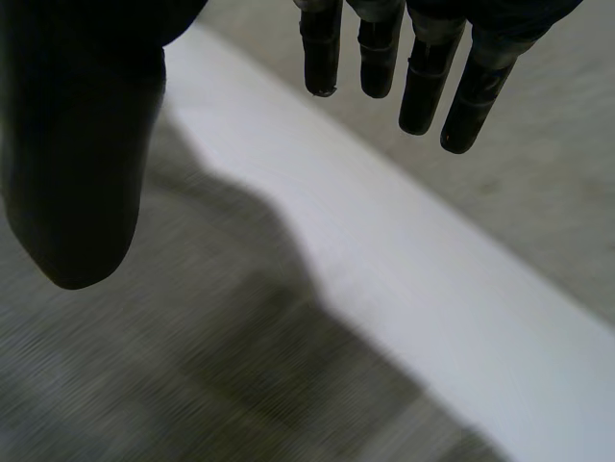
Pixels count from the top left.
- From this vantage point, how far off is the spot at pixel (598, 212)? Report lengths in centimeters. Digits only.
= 57.2
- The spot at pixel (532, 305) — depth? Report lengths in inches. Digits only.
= 21.2
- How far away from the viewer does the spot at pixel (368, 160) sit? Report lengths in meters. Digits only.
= 0.699
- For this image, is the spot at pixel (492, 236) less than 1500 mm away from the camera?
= Yes
